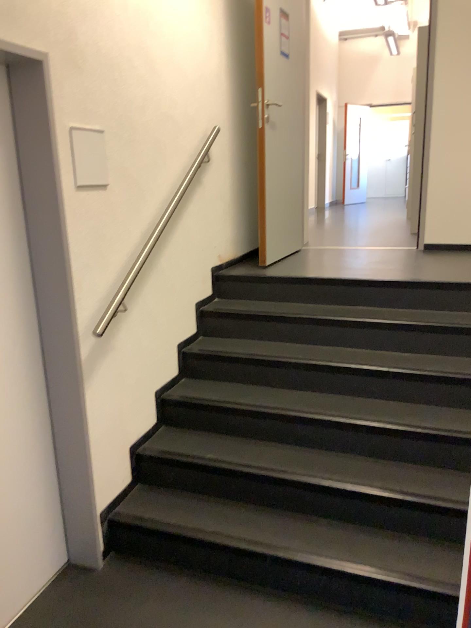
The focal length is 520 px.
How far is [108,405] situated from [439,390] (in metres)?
1.54

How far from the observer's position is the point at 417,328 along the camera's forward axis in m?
2.78

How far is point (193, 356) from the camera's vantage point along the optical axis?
2.91 metres

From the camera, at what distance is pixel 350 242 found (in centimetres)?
417

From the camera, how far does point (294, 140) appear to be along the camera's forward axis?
3.55 meters

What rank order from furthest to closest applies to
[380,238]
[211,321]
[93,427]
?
[380,238] → [211,321] → [93,427]

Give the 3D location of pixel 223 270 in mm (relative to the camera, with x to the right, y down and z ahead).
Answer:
(-75, -248, 3484)

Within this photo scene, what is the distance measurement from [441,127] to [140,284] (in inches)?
103

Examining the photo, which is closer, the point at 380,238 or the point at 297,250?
the point at 297,250

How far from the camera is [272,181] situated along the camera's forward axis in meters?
3.52

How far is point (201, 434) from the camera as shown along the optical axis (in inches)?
103

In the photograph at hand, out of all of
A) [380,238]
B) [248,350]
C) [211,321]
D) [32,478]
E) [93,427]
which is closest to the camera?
[32,478]

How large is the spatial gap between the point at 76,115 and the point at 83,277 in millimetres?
612

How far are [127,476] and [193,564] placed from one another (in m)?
0.52

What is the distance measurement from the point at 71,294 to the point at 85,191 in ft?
1.35

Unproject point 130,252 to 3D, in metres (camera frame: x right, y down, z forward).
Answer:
(-0.48, -0.25, 2.38)

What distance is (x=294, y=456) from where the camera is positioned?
7.85 ft

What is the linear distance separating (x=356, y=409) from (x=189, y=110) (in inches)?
71.6

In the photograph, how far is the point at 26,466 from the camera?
201 cm

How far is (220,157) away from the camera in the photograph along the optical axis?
3410 mm

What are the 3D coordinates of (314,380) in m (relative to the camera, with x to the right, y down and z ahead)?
(0.41, 0.38, 2.69)

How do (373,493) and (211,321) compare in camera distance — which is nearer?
(373,493)

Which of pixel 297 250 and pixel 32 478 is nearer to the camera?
pixel 32 478
